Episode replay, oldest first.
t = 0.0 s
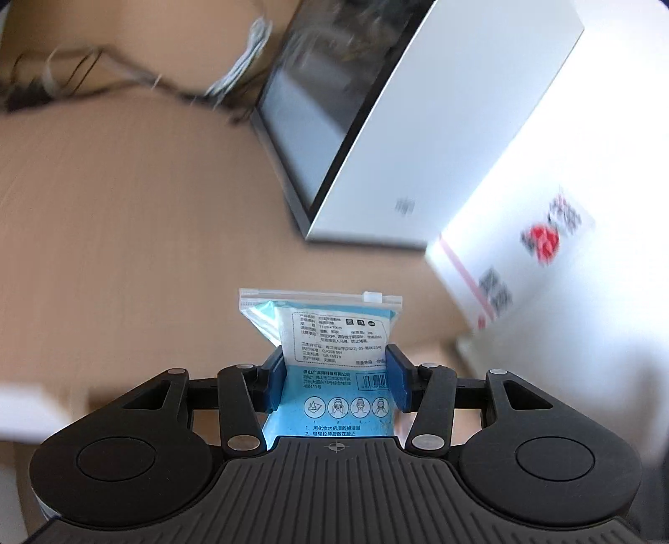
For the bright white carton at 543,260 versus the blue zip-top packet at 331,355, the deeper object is the bright white carton.
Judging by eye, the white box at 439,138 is 29.2 centimeters from the camera.
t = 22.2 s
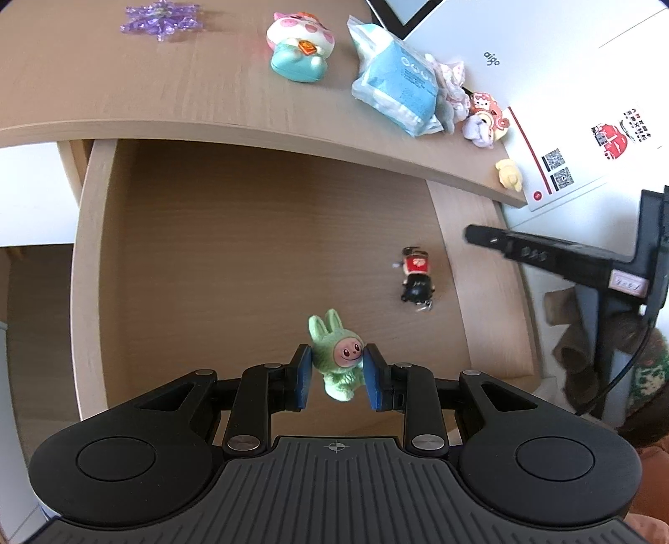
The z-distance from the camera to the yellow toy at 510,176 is 29.2 centimeters.
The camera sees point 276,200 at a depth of 31.5 centimeters.
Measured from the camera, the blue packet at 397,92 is 19.0 centimeters away.
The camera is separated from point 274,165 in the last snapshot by 32.1 centimeters.
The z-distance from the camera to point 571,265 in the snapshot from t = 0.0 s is 28.3 centimeters.
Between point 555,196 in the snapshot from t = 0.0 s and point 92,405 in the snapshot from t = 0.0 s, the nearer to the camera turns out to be point 92,405 in the snapshot from t = 0.0 s.
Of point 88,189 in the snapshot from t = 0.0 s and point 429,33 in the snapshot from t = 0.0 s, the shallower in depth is point 429,33 in the snapshot from t = 0.0 s.
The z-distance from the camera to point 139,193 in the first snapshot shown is 30.9 centimeters.
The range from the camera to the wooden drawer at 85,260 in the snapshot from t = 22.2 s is 11.4 centimeters.
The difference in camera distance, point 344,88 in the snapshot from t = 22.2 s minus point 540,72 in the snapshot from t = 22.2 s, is -5.4 centimeters.
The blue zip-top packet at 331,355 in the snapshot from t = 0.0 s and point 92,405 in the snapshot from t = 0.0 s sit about 18.5 centimeters from each other.
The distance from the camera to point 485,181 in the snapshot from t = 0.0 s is 37.0 centimeters.
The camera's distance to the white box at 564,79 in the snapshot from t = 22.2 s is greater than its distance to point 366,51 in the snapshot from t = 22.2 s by 4.9 centimeters.
